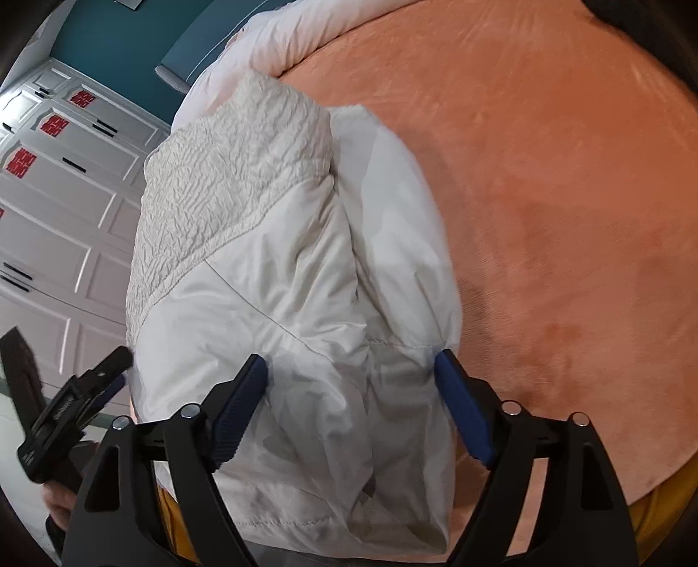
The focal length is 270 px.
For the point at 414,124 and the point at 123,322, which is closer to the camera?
the point at 414,124

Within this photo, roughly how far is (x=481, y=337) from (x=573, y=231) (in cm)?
10.0

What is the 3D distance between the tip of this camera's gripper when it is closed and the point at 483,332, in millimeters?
87

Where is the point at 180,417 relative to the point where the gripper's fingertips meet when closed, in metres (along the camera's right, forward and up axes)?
(-0.048, -0.071, -0.001)

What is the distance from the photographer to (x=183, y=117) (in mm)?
769

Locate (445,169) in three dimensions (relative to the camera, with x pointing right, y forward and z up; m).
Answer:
(0.086, 0.212, 0.102)

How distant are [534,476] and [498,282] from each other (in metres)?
0.128

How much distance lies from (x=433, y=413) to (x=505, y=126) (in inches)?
9.65

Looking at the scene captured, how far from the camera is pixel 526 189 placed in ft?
0.533

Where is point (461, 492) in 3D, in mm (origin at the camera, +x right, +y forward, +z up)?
(69, 118, -127)

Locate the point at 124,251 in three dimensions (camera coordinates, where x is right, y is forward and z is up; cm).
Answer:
(-125.0, 110.9, 18.4)

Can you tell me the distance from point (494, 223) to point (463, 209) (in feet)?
0.093

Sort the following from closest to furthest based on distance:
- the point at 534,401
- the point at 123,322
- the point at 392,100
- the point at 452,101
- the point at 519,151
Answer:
the point at 534,401
the point at 519,151
the point at 452,101
the point at 392,100
the point at 123,322

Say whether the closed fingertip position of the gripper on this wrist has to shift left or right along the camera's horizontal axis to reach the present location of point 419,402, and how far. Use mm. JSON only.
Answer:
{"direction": "right", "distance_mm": 28}

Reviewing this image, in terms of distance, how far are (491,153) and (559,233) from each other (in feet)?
0.312

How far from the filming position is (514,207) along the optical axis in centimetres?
16.5

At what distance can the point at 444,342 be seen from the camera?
108 mm

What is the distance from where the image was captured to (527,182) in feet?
0.536

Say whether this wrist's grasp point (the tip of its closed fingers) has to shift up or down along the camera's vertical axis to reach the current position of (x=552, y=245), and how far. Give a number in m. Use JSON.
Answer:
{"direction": "up", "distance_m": 0.063}

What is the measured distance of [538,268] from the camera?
14.4 centimetres

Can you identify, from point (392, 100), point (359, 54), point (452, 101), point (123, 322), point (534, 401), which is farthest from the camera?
point (123, 322)

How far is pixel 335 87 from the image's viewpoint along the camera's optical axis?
0.416m

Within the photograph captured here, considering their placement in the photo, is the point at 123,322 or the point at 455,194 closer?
the point at 455,194

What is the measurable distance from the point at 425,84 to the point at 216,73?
84.6cm

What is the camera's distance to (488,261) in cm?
16.6

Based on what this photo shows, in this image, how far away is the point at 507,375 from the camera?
135 mm
